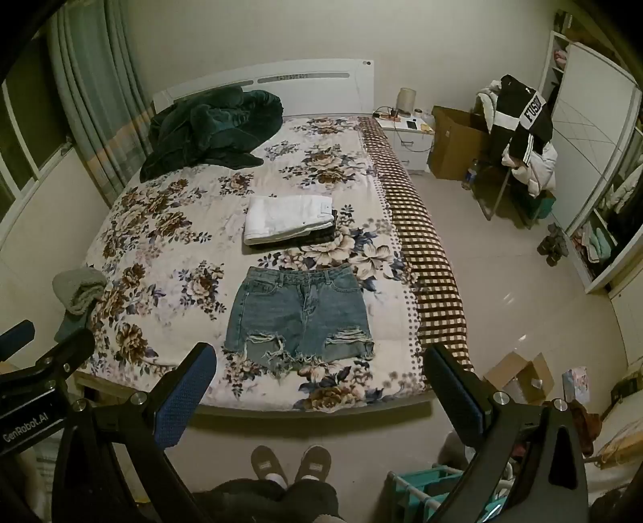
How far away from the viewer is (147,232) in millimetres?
963

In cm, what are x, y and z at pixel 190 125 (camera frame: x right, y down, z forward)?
(-79.1, -90.6, 118.1)

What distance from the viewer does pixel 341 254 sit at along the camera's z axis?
85.5cm

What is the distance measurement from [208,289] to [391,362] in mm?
642

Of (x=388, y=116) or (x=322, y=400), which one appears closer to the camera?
(x=322, y=400)

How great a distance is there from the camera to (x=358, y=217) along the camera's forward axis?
37.61 inches

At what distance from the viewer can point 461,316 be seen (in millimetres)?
714

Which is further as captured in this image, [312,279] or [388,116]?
[388,116]

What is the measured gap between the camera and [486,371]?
101.9 centimetres

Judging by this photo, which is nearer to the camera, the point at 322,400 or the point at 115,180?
the point at 322,400

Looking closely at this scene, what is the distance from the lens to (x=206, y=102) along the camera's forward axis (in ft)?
4.037

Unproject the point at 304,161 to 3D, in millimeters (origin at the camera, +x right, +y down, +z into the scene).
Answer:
(-75, -591, 1226)

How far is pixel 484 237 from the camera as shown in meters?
1.556

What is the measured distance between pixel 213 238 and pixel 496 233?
6.424ft

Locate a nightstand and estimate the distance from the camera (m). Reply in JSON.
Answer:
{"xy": [409, 136], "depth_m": 1.615}

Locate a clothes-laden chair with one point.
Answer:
[522,136]

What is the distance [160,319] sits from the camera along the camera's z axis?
2.422ft

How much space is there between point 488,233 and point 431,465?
1.636m

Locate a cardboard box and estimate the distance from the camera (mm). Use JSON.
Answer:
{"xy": [454, 141], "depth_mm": 1565}

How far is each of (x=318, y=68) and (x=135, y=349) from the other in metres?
2.064
